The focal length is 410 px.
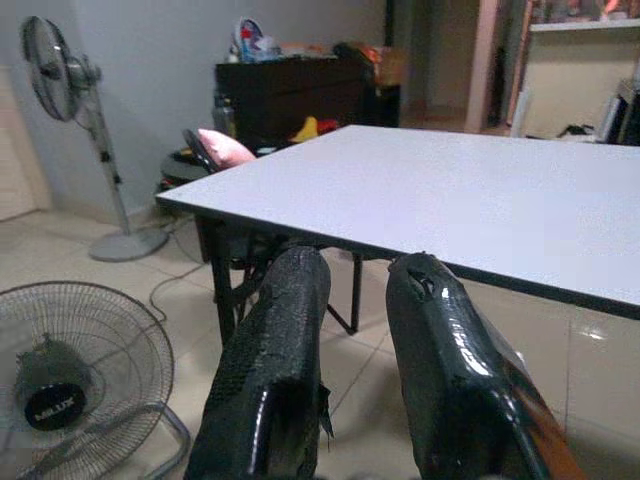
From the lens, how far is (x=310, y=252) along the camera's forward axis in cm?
9.4

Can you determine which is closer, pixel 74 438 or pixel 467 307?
pixel 467 307

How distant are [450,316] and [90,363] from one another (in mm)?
855

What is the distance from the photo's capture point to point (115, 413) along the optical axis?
780 mm

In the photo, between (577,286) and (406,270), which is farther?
(577,286)

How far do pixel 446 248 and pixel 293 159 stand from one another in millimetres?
478

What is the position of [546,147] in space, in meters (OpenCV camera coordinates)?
(0.480, -0.202, 0.873)

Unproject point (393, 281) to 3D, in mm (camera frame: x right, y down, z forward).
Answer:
(15, 9, 88)

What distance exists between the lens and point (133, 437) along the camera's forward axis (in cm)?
82.4

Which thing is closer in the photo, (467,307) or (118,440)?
(467,307)

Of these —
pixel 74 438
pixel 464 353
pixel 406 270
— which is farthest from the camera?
pixel 74 438

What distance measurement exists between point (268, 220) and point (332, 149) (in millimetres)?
389

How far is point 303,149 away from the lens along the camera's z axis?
928 millimetres

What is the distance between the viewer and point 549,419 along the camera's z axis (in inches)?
2.41

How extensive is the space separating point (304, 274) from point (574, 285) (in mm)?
413

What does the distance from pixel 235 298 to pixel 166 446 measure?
437 millimetres

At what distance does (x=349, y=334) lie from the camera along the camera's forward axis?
4.313 feet

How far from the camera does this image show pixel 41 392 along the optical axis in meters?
0.694

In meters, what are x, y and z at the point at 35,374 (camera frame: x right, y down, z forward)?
(-0.506, 0.234, 0.703)

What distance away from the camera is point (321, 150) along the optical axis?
36.09 inches

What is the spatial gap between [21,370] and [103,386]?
0.446 ft

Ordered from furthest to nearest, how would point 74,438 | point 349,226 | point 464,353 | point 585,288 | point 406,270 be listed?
point 74,438 → point 349,226 → point 585,288 → point 406,270 → point 464,353

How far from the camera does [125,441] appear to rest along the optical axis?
2.701ft
